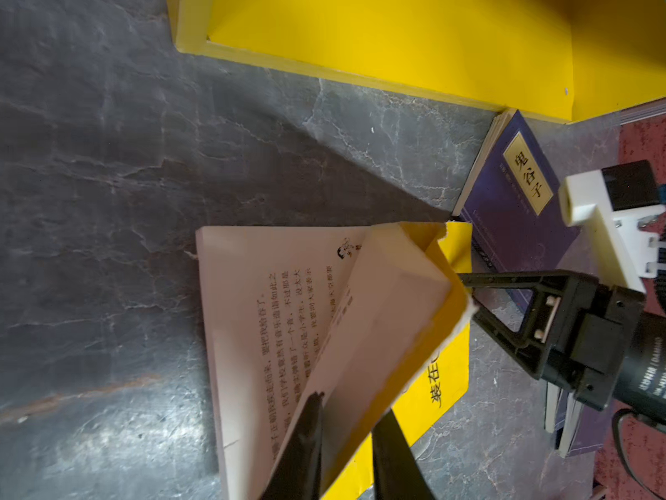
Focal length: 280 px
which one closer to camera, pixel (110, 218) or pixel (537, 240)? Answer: pixel (110, 218)
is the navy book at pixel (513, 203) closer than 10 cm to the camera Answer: no
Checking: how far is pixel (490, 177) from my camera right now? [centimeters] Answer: 27.0 cm
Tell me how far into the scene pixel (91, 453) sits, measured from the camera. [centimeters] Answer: 12.5 cm
